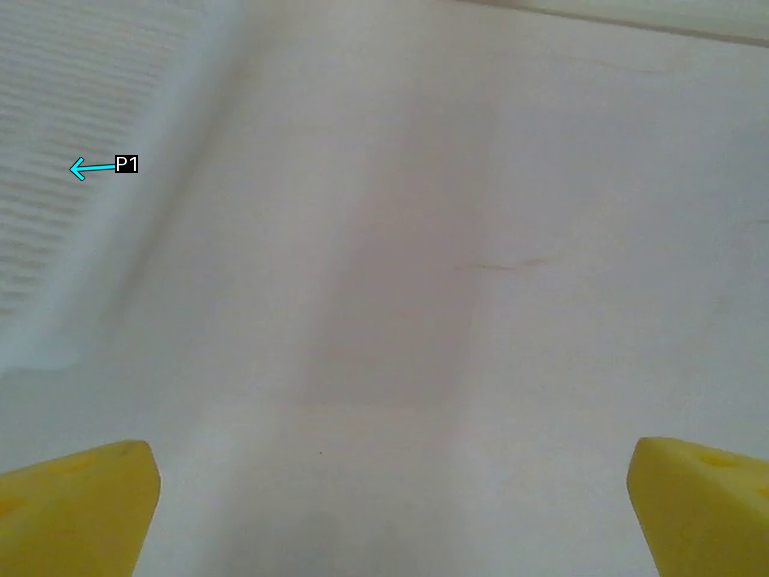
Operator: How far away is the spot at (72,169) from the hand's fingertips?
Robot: ~29.7cm.
